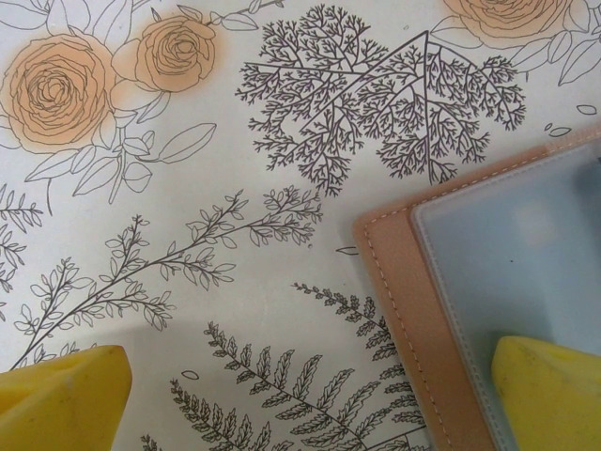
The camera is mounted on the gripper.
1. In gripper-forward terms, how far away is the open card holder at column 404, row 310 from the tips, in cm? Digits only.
1.4
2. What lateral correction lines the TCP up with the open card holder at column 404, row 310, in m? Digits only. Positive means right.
0.027
